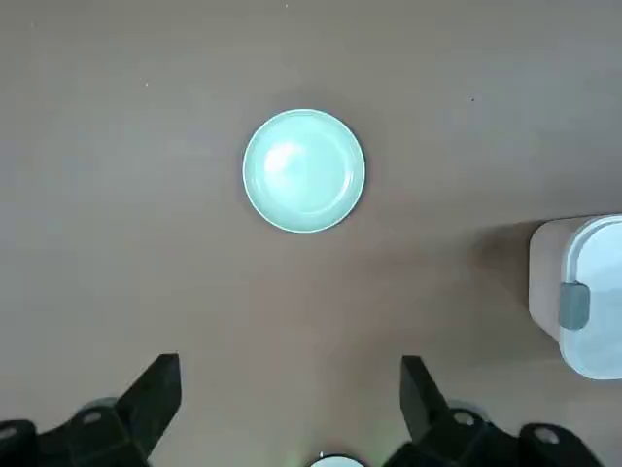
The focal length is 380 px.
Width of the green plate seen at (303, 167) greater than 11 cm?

yes

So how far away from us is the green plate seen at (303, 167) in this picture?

about 0.633 m

